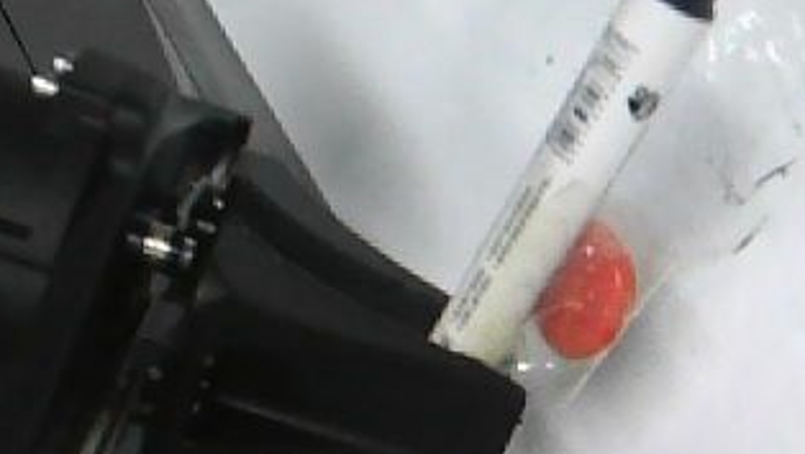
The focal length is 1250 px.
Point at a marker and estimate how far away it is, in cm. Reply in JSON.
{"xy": [655, 29], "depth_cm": 22.0}
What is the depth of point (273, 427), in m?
0.249
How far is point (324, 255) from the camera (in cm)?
24.3
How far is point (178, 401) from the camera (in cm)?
23.8
